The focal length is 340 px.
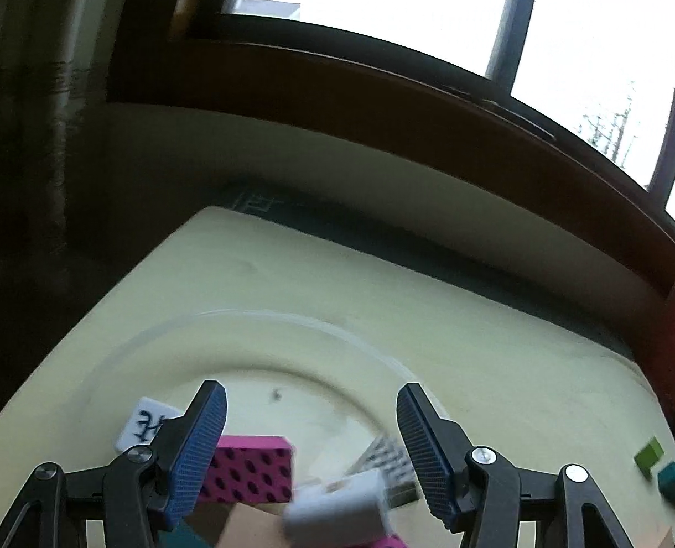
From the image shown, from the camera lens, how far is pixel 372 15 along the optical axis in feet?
1.479

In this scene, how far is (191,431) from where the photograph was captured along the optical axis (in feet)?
0.264

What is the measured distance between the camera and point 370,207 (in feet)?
1.636

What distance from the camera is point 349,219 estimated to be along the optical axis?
0.479 m

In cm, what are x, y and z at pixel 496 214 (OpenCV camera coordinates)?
(24.4, -9.4, 48.0)

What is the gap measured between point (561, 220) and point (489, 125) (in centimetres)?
19.7

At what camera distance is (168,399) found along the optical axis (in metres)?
0.182

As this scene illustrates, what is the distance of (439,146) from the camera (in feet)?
1.438

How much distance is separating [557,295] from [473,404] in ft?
1.310

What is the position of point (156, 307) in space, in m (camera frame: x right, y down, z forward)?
(-0.143, 0.025, 0.242)

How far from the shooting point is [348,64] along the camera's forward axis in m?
0.396

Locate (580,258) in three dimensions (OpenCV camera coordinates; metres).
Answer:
(0.428, -0.035, 0.489)

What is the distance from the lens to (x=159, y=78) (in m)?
0.410

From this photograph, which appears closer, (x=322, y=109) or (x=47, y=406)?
(x=47, y=406)

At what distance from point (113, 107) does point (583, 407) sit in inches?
31.37

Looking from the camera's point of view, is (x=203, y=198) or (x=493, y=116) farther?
(x=203, y=198)

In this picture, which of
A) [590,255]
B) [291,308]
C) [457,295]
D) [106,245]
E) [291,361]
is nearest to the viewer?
[291,361]

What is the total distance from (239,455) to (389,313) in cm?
22.4

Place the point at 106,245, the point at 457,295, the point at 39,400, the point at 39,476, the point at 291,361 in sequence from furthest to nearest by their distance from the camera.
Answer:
the point at 106,245, the point at 457,295, the point at 291,361, the point at 39,400, the point at 39,476

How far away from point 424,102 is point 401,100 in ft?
0.099

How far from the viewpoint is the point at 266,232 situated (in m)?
0.391

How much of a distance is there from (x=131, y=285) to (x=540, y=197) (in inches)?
21.37

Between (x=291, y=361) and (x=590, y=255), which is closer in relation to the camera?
(x=291, y=361)
